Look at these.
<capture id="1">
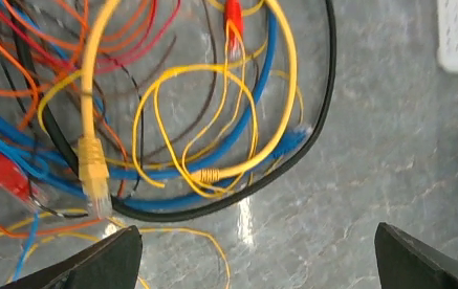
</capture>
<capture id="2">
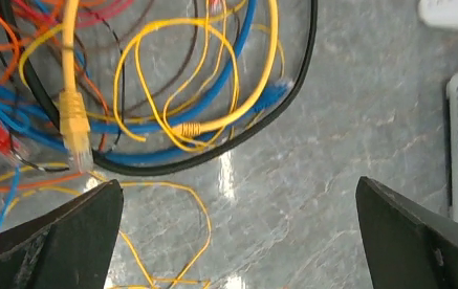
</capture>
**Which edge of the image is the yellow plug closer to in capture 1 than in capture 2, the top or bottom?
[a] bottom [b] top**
a

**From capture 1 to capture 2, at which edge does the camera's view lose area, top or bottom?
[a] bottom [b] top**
b

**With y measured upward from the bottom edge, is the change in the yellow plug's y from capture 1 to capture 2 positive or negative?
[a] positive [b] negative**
a

